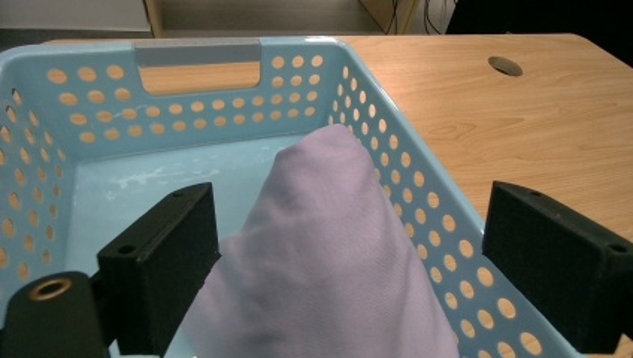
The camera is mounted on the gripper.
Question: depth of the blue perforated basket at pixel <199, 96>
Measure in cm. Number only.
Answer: 23.2

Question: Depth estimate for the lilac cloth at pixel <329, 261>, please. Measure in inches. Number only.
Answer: 4.6

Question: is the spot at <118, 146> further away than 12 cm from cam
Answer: Yes.

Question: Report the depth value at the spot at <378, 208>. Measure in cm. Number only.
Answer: 13.3

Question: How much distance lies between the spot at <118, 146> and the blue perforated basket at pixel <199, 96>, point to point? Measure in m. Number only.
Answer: 0.071

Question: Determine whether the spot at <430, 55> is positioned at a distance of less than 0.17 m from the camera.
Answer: No.

